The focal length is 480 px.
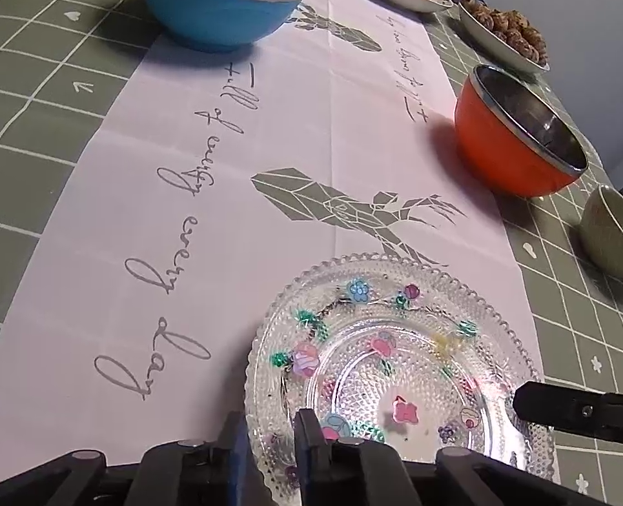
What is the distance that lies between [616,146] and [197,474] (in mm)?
1806

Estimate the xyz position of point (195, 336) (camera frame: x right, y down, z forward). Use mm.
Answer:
(-49, 35, 200)

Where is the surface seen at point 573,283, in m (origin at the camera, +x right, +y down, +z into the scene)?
(0.231, 0.021, 0.379)

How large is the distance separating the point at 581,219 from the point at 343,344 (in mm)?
355

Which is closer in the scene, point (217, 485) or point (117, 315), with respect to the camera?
point (217, 485)

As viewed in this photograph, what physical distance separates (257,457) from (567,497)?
4.17 inches

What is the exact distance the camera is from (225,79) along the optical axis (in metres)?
0.335

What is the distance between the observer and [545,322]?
0.322m

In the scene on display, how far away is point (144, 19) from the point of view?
0.352 meters

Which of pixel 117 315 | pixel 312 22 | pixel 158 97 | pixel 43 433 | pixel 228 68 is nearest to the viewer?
pixel 43 433

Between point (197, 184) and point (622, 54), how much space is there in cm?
150.8

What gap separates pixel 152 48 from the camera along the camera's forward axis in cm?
32.6

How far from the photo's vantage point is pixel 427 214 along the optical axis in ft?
1.091

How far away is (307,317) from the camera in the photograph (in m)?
0.198

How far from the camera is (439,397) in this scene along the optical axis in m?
0.209

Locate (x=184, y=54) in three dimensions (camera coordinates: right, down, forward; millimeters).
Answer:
(-93, -154, 338)

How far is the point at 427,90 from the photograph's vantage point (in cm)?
47.9

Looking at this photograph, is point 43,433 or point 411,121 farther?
point 411,121

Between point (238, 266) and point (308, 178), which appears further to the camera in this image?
point (308, 178)

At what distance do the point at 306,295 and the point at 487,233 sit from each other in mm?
209

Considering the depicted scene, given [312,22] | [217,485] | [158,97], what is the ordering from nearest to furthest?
[217,485] < [158,97] < [312,22]

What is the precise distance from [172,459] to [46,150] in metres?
0.205

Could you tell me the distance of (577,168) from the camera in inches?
13.70
